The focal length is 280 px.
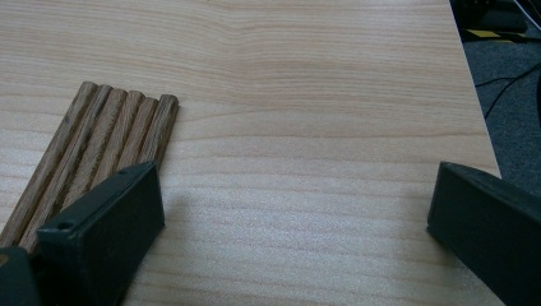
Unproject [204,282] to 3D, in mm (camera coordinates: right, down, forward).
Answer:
(-21, 42, 88)

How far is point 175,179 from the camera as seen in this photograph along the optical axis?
0.104m

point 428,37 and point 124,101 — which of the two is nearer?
point 124,101

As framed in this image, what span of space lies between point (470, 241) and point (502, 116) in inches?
38.60

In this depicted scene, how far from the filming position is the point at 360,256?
3.61 inches

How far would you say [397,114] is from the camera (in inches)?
4.59

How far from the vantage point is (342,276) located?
0.292ft

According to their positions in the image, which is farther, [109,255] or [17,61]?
[17,61]

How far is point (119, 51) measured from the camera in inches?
5.27

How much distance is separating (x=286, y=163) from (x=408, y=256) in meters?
0.052

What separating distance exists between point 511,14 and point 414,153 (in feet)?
4.201

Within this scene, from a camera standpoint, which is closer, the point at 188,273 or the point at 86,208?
the point at 86,208

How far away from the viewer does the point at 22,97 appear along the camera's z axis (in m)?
0.122

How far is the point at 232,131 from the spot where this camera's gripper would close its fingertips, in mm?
28

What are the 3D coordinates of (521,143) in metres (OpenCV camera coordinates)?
(0.703, -0.026, 0.768)

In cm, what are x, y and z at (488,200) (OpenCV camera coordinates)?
(5.1, 1.1, 6.4)

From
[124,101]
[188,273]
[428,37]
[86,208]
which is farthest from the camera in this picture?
[428,37]

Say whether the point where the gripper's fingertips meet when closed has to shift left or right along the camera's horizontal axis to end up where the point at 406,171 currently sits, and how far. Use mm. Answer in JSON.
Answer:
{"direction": "right", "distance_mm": 43}

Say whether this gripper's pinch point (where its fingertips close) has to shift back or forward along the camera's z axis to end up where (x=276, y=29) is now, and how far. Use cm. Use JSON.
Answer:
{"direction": "forward", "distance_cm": 2.7}

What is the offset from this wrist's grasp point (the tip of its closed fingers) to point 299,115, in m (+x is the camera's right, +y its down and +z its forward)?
(0.004, -0.022, 0.004)

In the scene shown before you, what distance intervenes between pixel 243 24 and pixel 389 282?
13.1cm

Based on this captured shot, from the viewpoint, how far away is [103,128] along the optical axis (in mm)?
106

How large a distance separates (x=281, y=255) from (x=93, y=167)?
0.073 metres

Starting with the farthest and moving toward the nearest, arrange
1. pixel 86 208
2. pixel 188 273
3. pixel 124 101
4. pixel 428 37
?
pixel 428 37, pixel 124 101, pixel 188 273, pixel 86 208

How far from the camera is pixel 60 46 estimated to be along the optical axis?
0.136 meters

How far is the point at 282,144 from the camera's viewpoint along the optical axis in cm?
11.0
